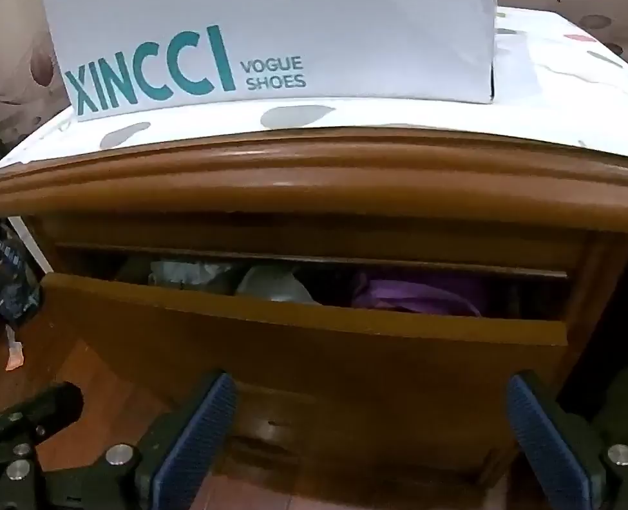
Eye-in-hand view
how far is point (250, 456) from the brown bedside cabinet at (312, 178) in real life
About 50.6 cm.

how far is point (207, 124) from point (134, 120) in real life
About 7.1 cm.

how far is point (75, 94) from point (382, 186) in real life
About 21.8 cm.

